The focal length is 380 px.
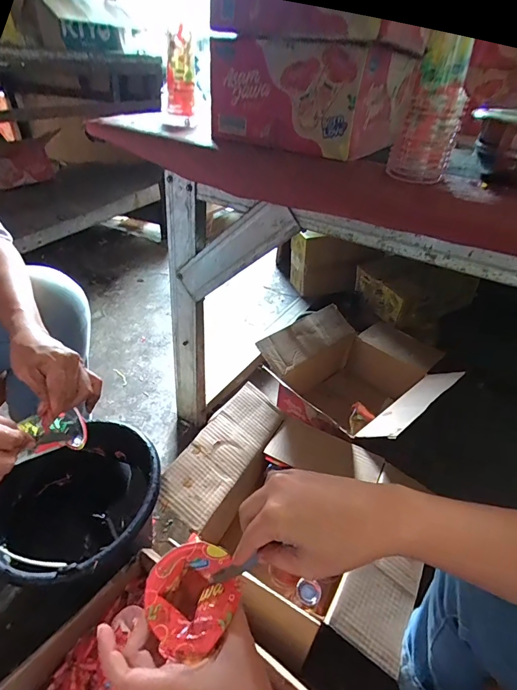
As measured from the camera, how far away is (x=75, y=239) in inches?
73.56

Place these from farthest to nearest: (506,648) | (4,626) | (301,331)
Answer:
(301,331) > (4,626) > (506,648)

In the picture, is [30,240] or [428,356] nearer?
[428,356]

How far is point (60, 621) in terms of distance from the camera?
0.679 meters

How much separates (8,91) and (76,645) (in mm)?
2365

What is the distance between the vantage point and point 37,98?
1893mm

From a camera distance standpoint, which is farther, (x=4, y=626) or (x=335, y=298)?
(x=335, y=298)

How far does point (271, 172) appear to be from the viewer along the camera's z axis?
584 mm

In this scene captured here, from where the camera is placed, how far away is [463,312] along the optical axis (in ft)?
4.117

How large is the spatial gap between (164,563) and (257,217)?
19.13 inches

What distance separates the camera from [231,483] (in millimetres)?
731

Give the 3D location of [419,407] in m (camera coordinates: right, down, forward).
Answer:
(0.357, 0.139, 0.839)

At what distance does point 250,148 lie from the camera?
1.910 ft

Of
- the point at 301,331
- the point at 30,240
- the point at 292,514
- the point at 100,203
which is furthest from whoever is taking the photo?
the point at 100,203

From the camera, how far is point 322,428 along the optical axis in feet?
3.118

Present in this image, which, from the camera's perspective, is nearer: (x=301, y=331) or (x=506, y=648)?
(x=506, y=648)

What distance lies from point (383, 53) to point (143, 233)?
171.6 centimetres

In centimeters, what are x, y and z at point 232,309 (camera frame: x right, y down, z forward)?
(-10.1, -14.1, 150.1)

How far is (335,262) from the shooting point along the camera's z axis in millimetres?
1292

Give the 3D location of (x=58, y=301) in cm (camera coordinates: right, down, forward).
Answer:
(-32.3, -6.9, 61.3)

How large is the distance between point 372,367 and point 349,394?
0.106 metres

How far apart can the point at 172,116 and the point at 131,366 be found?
2.378 ft

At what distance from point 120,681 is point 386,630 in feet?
1.584
